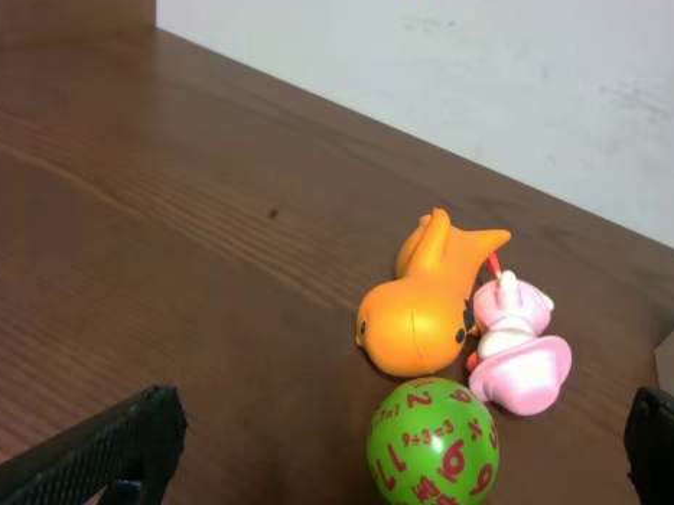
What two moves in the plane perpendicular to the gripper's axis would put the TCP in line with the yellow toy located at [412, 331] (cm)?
right 0.8 centimeters, down 9.2 centimeters
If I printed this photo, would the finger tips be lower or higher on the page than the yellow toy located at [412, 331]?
lower
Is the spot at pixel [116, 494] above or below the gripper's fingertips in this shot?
below
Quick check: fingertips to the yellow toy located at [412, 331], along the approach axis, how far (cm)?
15.3 centimeters
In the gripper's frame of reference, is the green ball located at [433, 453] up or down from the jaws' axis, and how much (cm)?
down 10.4 centimeters
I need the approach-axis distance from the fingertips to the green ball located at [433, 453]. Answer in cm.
7.7 centimeters
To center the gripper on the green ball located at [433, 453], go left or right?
right
